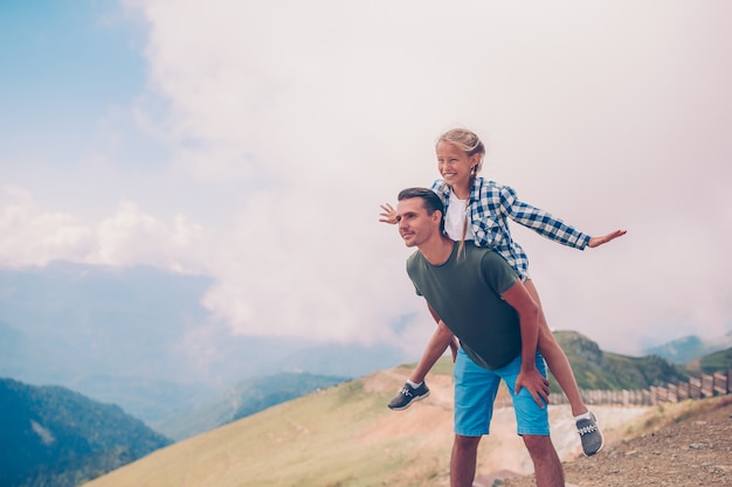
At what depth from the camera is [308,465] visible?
22891 mm

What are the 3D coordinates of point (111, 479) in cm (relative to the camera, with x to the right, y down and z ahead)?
(-3014, 2799, 6109)

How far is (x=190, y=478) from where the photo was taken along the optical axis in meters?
43.3

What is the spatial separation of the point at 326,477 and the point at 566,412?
8.79m

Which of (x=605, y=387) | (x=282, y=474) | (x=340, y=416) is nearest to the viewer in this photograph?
(x=282, y=474)

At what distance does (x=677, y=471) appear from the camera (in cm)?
699

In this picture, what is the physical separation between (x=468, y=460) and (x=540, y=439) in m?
0.91

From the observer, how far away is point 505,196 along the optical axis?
3.98 m

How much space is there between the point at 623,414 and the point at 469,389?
49.0 ft

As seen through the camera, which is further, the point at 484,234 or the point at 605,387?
the point at 605,387

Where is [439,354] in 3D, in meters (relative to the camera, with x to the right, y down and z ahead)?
(0.70, 1.06, 4.92)

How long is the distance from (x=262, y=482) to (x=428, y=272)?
22908mm

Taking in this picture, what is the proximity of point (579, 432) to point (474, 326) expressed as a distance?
1173 mm

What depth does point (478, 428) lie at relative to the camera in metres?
4.49

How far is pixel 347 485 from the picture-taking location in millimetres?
16328

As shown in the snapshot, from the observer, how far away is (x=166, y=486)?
152 feet

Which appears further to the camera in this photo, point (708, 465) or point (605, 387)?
point (605, 387)

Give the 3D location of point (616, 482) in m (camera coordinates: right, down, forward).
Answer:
(3.42, 3.27, 7.04)

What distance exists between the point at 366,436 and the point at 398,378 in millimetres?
12147

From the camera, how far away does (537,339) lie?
390 cm

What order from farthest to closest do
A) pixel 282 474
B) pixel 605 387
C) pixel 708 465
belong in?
pixel 605 387, pixel 282 474, pixel 708 465

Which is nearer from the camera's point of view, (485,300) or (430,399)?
(485,300)

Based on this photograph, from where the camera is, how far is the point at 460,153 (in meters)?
4.08
